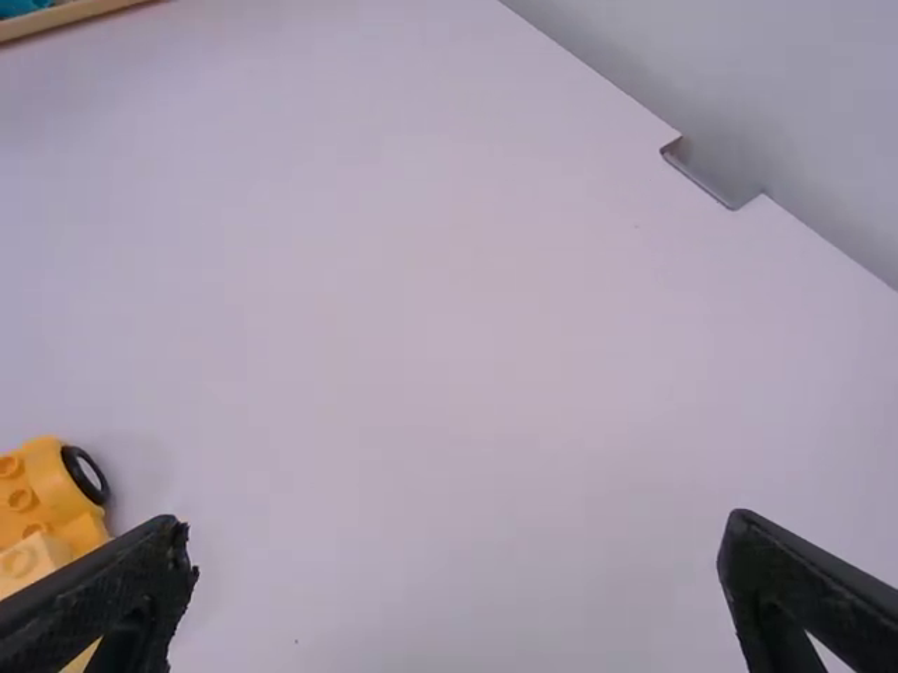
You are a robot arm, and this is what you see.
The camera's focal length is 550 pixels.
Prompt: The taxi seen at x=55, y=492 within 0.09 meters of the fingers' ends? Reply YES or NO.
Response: NO

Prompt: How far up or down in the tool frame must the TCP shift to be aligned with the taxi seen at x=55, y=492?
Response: 0.067 meters down

